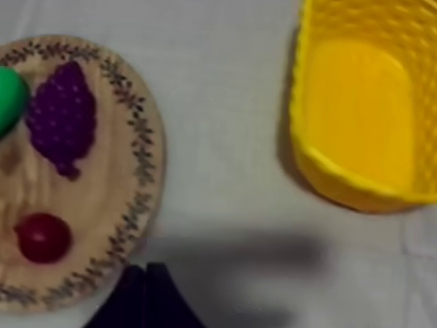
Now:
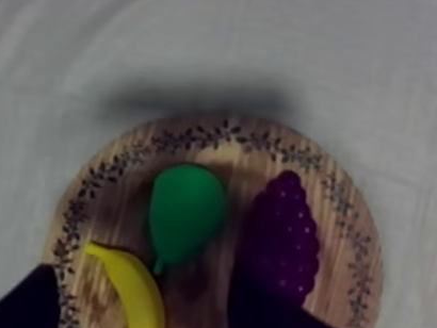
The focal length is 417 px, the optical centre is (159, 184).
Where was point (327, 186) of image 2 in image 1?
[104, 68]
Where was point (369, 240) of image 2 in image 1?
[143, 99]
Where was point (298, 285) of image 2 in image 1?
[68, 126]
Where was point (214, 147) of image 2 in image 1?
[23, 61]
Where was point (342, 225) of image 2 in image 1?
[118, 93]
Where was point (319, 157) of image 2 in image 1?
[96, 49]
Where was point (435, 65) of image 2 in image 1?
out of view
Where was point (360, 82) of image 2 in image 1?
[137, 0]
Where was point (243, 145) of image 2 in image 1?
[42, 54]
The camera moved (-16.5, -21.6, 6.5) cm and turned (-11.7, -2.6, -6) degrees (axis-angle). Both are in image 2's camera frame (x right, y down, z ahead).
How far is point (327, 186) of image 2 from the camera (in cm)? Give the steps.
Match in image 1: (104, 68)
Lens distortion: too large to triangulate
Depth ≈ 33.4 cm
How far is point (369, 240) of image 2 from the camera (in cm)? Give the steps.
Match in image 1: (143, 99)
Lens distortion: too large to triangulate
Depth ≈ 32.3 cm
